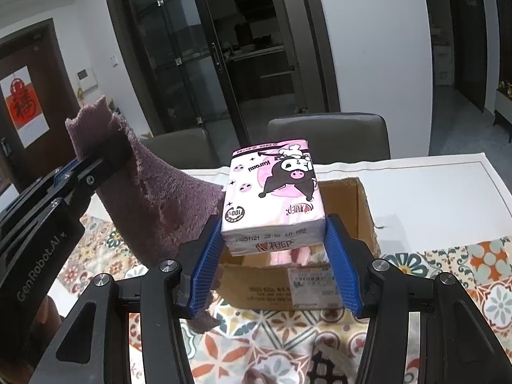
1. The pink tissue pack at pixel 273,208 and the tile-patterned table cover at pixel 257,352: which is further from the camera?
the tile-patterned table cover
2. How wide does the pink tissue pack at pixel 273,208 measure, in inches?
around 1.9 inches
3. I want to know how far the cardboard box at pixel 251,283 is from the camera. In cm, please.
around 27.3 centimeters
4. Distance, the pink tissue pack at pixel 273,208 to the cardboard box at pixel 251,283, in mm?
around 214 millimeters
